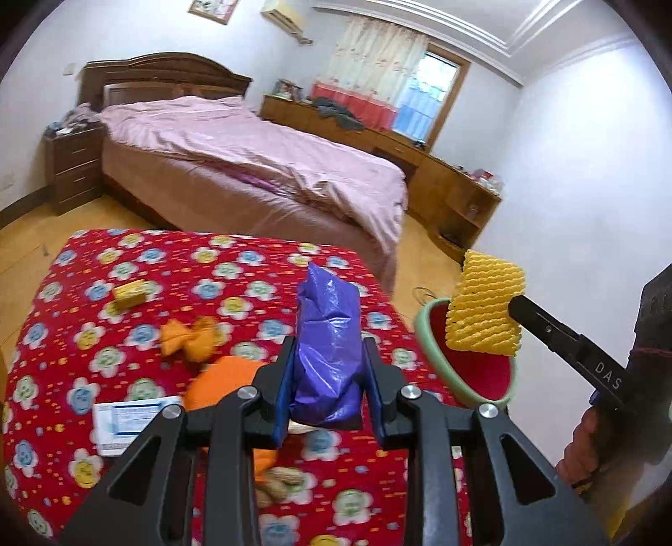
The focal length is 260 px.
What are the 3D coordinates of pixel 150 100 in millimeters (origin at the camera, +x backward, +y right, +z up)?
(-1288, -1443, 1409)

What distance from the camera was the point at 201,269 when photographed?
0.337 m

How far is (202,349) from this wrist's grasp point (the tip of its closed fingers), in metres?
0.160

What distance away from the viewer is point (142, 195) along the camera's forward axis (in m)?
1.064

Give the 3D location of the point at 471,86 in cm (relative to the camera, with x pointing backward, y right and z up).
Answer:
(-231.3, 181.3, 250.5)

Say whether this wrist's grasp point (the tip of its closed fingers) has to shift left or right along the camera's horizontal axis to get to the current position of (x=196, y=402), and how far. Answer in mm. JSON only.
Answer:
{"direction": "left", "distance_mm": 111}

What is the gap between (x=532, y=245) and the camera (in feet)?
4.308

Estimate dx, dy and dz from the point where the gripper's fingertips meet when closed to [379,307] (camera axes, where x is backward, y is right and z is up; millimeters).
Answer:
(-281, 76, -13)

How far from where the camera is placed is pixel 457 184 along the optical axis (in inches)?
95.75

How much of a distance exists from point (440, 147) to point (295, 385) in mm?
3605

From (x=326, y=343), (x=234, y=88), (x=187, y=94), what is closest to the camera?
(x=326, y=343)

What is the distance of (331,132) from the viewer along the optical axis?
2.909 metres

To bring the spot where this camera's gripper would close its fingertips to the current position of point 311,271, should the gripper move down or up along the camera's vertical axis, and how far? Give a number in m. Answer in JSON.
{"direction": "up", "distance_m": 0.038}

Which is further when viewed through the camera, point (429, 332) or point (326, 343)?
point (429, 332)

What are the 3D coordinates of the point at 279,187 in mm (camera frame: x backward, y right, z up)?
(-934, -206, 344)

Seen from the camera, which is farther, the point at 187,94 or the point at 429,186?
the point at 429,186

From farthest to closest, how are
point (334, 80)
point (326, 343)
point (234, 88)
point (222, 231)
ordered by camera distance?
1. point (334, 80)
2. point (234, 88)
3. point (222, 231)
4. point (326, 343)

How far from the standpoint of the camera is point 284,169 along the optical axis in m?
0.947

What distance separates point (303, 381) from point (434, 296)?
179.5 centimetres

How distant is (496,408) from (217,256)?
39.1 centimetres

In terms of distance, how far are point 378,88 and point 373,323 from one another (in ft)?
11.471

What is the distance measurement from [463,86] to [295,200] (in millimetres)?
3212

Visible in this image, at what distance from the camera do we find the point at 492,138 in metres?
2.564

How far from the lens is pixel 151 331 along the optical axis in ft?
0.760

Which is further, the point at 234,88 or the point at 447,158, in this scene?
the point at 447,158

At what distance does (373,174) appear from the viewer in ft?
4.907

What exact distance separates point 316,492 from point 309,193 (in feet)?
2.917
